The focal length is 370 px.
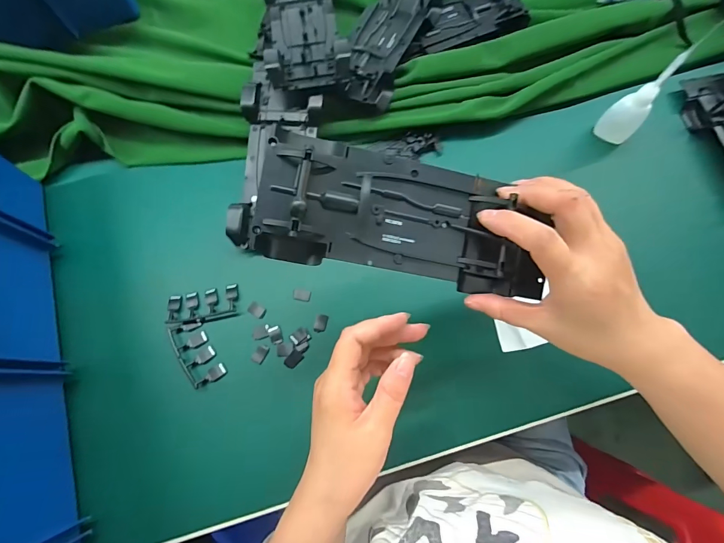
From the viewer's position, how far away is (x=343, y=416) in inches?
8.66

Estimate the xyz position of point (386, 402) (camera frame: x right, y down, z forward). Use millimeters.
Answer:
(15, 79, 222)

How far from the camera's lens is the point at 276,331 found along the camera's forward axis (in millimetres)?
343

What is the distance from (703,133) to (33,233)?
66.4cm

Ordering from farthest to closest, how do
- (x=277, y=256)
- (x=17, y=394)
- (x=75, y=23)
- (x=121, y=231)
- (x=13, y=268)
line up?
(x=75, y=23), (x=121, y=231), (x=13, y=268), (x=17, y=394), (x=277, y=256)

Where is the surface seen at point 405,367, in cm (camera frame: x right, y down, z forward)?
(2.7, 6.1, 23.3)

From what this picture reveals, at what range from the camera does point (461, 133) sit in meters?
0.388

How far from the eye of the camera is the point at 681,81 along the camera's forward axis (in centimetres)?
39.9

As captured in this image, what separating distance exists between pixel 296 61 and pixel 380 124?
10.2 centimetres

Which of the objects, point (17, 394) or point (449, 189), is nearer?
point (449, 189)

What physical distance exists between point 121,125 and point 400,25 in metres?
0.306

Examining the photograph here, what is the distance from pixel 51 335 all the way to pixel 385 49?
0.421 meters

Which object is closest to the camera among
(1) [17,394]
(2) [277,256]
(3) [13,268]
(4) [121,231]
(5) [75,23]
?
(2) [277,256]

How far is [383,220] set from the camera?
0.726 ft

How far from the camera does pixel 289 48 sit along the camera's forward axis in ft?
1.215

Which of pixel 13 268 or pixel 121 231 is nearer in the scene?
pixel 13 268

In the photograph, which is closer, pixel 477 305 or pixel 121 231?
pixel 477 305

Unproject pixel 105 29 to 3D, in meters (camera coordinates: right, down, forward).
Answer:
(-0.297, -0.280, 0.428)

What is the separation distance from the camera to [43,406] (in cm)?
29.6

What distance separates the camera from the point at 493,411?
1.080 feet

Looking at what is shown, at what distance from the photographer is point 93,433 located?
1.058 ft

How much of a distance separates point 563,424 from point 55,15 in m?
0.781

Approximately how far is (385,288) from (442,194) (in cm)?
15.5
